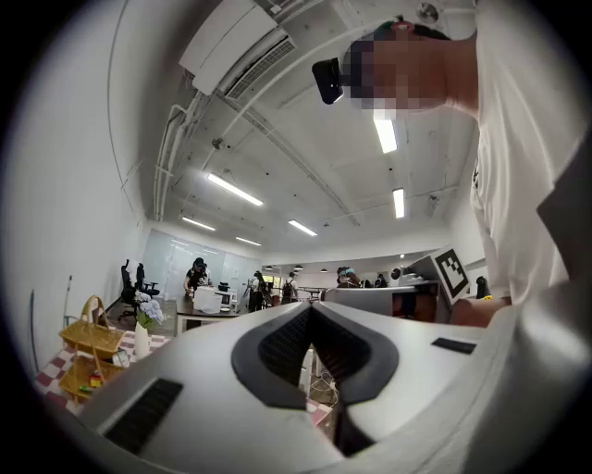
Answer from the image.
For this image, determine the depth of the spot at column 348, row 172. Round it. Don't use digits. Answer: Two hundred sixty-six centimetres
What's the z-distance of the spot at column 410, row 258 from the camera? Round it. Don't use digits. Answer: Four hundred sixteen centimetres
how far away is the spot at column 416, row 218 from the camera in this shot
Round it. Don't use digits. Answer: Three hundred seventy-two centimetres
Is the spot at column 373, row 248 further away from the camera than the spot at column 411, row 207? True or false? Answer: True
Please tell me the depth of the spot at column 310, row 284 as seen from the camera. Round it. Don't use digits. Answer: Five hundred thirty-nine centimetres
If I'm looking through this camera, how far away is the spot at column 402, row 241? Round it. Don't use digits. Answer: Three hundred eighty-one centimetres
